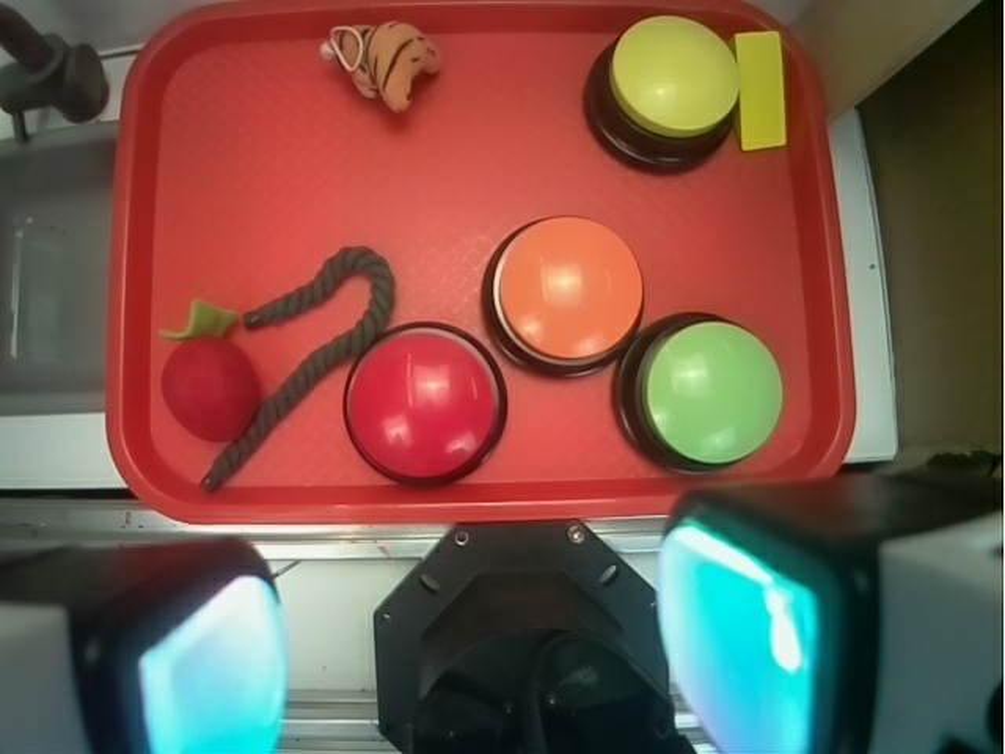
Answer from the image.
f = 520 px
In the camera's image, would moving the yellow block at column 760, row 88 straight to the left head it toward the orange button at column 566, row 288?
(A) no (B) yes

B

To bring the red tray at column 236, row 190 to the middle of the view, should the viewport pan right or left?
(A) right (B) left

B

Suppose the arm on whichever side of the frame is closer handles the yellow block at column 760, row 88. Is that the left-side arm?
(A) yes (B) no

B

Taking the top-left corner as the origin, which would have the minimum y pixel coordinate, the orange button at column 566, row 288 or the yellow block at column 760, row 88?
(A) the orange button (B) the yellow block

B

